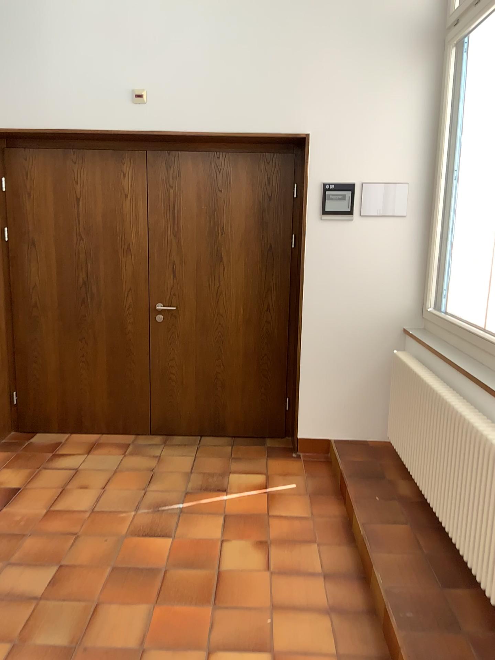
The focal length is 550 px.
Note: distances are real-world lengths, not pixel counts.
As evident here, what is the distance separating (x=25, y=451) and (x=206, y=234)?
1.98 meters

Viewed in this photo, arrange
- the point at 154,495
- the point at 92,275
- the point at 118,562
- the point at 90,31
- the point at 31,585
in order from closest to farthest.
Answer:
1. the point at 31,585
2. the point at 118,562
3. the point at 154,495
4. the point at 90,31
5. the point at 92,275

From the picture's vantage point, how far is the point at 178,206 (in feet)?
12.9

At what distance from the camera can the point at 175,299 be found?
160 inches

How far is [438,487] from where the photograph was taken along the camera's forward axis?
2.63m

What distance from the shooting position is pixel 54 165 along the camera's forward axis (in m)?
3.92

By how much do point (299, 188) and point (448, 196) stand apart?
1.01 metres

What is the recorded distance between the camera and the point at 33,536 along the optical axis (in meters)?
2.80

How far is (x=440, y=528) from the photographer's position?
2.71 m

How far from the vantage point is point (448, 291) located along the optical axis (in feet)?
12.3

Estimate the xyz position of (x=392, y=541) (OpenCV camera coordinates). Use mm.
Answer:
(696, 1047, 2629)

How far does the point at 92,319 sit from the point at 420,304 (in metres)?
2.36

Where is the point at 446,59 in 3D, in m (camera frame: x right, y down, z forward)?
(1.27, -1.67, 3.48)

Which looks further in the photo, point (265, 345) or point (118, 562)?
point (265, 345)

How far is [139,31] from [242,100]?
779mm

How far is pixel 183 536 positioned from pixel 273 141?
2590mm

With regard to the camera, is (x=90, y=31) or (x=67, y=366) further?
(x=67, y=366)

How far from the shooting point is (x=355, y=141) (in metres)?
3.58

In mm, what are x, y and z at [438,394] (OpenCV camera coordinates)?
(922, 345, 2641)

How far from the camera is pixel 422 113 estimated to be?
139 inches

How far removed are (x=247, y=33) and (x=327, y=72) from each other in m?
0.56

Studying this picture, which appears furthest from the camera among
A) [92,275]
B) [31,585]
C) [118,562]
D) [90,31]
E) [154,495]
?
[92,275]

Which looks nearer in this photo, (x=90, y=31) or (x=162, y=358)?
(x=90, y=31)
